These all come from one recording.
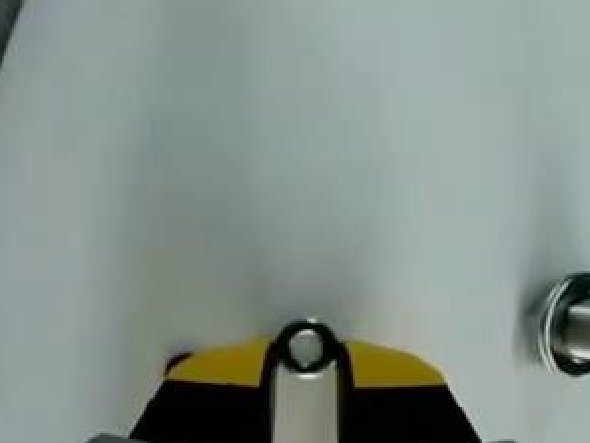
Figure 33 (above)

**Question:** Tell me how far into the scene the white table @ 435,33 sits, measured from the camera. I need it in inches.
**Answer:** It's 5.6in away.

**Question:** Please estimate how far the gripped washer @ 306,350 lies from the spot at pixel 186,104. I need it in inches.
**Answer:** My estimate is 3.6in.

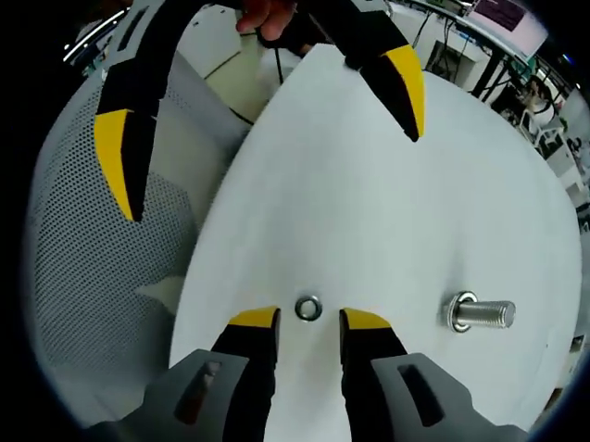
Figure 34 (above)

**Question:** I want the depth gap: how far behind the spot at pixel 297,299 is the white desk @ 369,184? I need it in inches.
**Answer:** Approximately 1.0in.

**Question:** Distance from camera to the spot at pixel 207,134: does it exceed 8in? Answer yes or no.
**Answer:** no

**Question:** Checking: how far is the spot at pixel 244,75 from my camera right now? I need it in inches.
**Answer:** 53.3in.

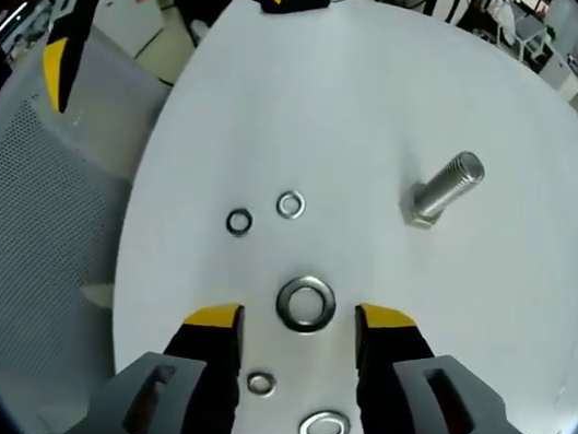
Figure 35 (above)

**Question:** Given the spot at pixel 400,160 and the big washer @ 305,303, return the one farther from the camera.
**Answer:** The spot at pixel 400,160 is farther.

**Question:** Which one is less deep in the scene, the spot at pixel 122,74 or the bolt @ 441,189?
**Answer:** The bolt @ 441,189 is closer to the camera.

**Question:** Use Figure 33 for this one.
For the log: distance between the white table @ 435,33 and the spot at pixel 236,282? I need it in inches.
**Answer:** About 4.5in apart.

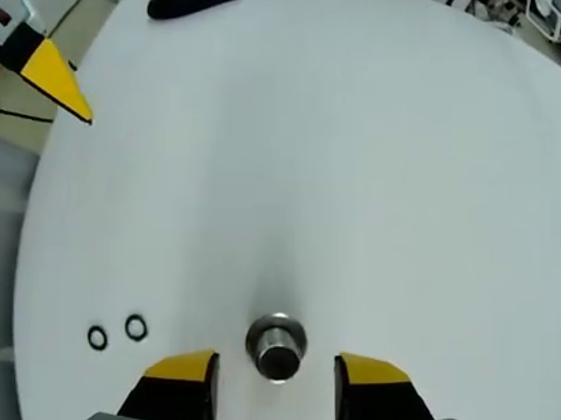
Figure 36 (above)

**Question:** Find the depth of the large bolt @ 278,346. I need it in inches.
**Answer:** I'd estimate 4.2in.

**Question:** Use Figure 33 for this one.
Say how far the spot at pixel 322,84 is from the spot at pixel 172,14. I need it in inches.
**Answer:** About 2.6in apart.

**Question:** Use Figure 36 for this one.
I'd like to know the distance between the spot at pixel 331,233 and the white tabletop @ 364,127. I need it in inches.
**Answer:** The distance is about 3.5in.

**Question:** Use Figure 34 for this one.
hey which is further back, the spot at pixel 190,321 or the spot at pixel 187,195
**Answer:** The more distant is the spot at pixel 187,195.

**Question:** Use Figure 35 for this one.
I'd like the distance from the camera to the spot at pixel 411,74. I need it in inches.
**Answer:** Around 7.7in.

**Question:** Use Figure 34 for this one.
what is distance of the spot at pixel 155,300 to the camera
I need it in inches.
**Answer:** The depth is 5.2in.

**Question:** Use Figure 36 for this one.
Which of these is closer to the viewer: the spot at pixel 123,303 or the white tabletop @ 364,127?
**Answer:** Should be the spot at pixel 123,303.

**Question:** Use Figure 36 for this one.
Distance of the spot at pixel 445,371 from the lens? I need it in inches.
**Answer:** Around 6.3in.

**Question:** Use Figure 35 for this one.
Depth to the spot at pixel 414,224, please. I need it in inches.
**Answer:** I'd say 5.8in.

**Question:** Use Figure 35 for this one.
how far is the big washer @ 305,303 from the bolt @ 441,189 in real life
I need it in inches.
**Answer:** About 4.1in.

